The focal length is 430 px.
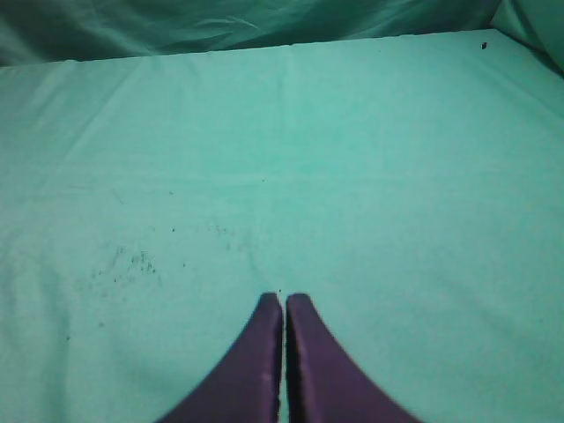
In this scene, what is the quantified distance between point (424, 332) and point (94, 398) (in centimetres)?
19.6

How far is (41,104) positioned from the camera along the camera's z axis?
592 mm

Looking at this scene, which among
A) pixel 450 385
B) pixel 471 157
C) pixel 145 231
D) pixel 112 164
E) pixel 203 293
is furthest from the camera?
pixel 112 164

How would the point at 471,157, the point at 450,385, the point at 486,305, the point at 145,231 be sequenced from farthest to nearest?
1. the point at 471,157
2. the point at 145,231
3. the point at 486,305
4. the point at 450,385

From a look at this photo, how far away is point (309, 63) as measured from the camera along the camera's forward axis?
605mm

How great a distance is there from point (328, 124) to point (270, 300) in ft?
1.240

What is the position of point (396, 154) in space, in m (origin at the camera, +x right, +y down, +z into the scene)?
(0.106, -0.039, 0.411)

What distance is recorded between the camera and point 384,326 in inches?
10.53

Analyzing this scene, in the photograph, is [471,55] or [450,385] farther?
[471,55]

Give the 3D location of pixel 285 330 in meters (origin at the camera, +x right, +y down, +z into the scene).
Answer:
(0.000, 0.031, 0.101)

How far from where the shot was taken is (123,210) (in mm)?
388

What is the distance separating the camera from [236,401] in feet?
0.223

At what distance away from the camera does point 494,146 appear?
0.403 metres

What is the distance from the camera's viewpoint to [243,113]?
20.07 inches

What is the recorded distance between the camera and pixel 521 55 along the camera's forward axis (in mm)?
552

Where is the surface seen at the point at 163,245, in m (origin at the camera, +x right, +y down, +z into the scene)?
(-0.096, 0.039, 0.346)

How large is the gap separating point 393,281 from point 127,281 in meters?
0.191

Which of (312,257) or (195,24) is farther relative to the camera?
(195,24)

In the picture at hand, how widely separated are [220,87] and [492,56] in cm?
35.1

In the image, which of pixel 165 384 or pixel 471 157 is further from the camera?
pixel 471 157

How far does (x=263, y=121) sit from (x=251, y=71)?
0.145m

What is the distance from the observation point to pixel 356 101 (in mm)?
501

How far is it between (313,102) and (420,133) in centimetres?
13.7
